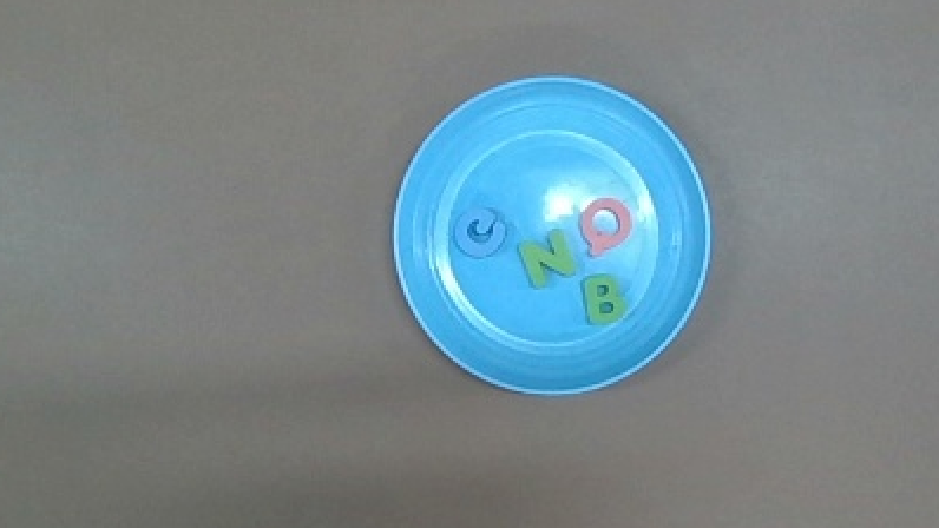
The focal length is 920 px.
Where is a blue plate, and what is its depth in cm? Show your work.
Position in the image: (553, 368)
Endpoints: (392, 235), (711, 235)
Apparent span = 711 - 392 = 319 px
Real span ~ 19.9 cm
Depth = focal length * real span / apparent span = 920 * 19.9 / 319 = 57.4 cm
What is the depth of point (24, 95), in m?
0.594
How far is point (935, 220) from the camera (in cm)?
58.4
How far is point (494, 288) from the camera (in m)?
0.588
